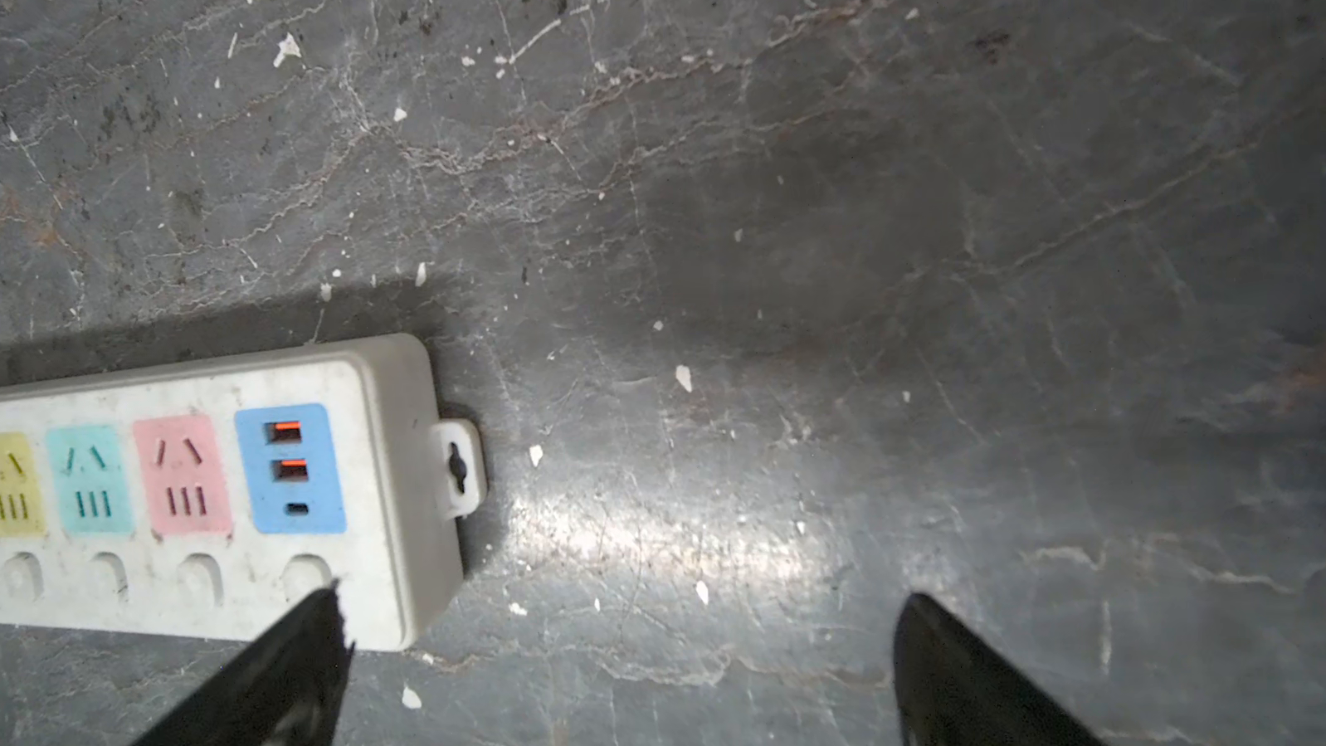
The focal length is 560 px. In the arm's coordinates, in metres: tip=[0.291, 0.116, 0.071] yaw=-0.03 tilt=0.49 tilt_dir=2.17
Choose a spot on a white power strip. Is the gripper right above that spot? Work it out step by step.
White power strip: at (155, 499)
Where the gripper would land: (683, 476)
Error right in the image ~ -0.158 m
Error up in the image ~ -0.014 m
Image right, in the arm's axes = (cos(yaw), sin(yaw)) = (cos(-0.03), sin(-0.03)) = (1.000, -0.030)
Image up, in the arm's axes = (-sin(yaw), cos(yaw)) = (0.030, 1.000)
Move = error right * image right + error up * image up = -0.158 * (1.000, -0.030) + (-0.014) * (0.030, 1.000) = (-0.158, -0.009) m
Goal = tip + move = (0.291, 0.116) + (-0.158, -0.009) = (0.133, 0.107) m
Length of the move = sqrt((-0.158)**2 + (-0.009)**2) = 0.158 m
Lined up (within 0.02 m)? 0.158 >= 0.02, so no
